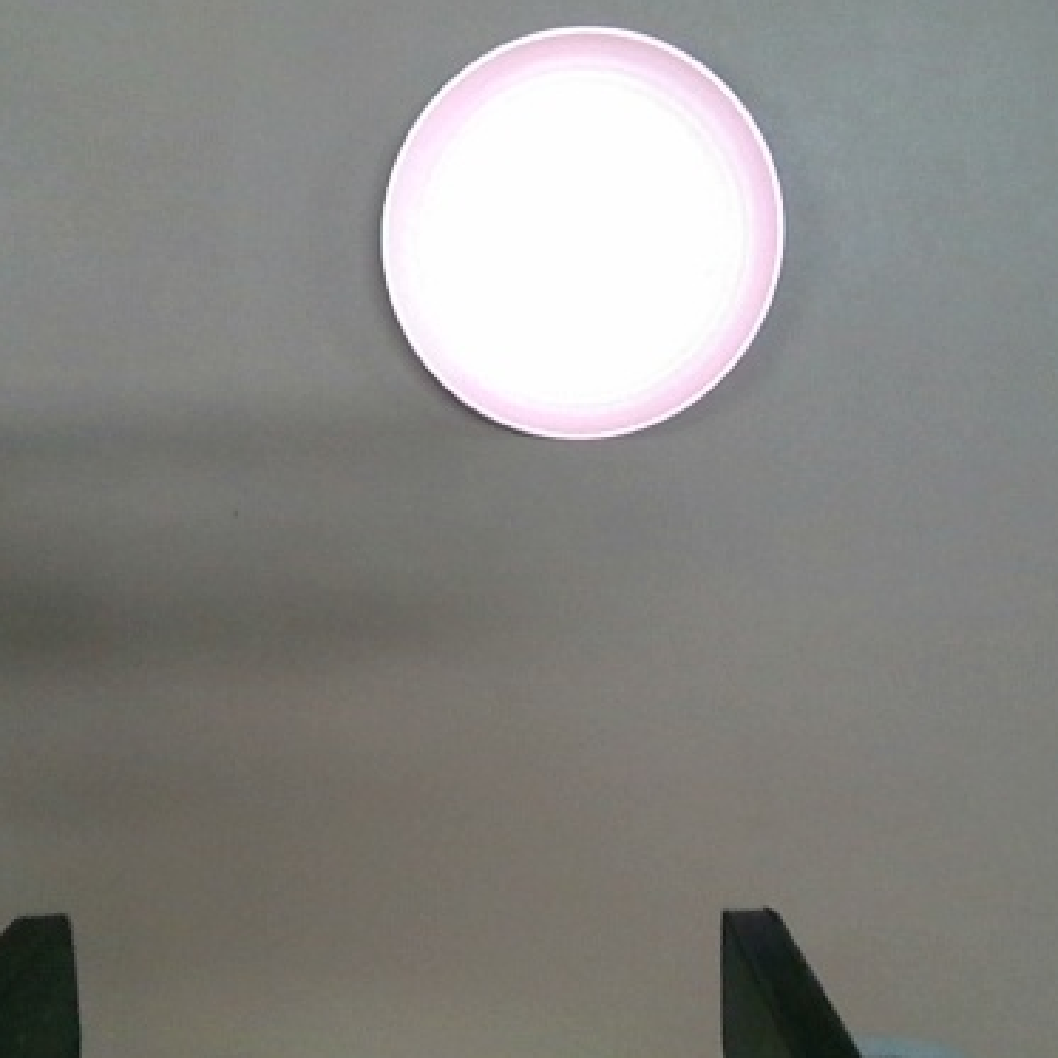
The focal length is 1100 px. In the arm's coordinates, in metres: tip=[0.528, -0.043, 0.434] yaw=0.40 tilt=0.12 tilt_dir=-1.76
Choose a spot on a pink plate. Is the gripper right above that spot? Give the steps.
Pink plate: at (582, 202)
Going straight down, the gripper lands at: (497, 469)
Error right in the picture ≈ 0.043 m
Error up in the picture ≈ 0.136 m
Picture right, in the arm's axes = (cos(yaw), sin(yaw)) = (cos(0.40), sin(0.40)) = (0.921, 0.389)
Picture up, in the arm's axes = (-sin(yaw), cos(yaw)) = (-0.389, 0.921)
Move = error right × picture right + error up × picture up = 0.043 × (0.921, 0.389) + 0.136 × (-0.389, 0.921) = (-0.013, 0.142) m
New position = tip + move = (0.528, -0.043) + (-0.013, 0.142) = (0.515, 0.099) m
Distance to move = √((-0.013)² + 0.142²) = 0.143 m
Lined up (within 0.02 m)? 0.143 ≥ 0.02, so no
